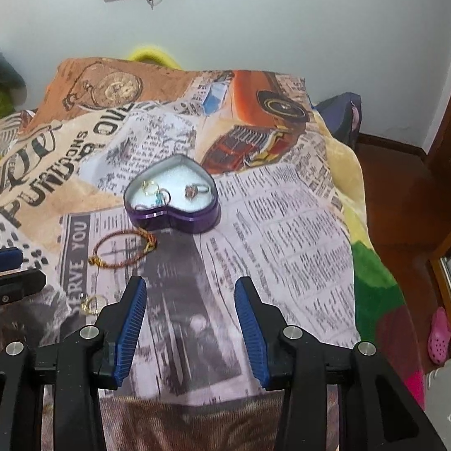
Prompt: For a two-finger grasp, how wide is the purple heart-shaped tin? Measure in millimeters. Just the number.
Response: 99

Prompt: Based on this photo, what's the distance between the newspaper-print blanket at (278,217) and the purple heart-shaped tin at (179,222)? Measure in millimeters. Just the number.
Response: 110

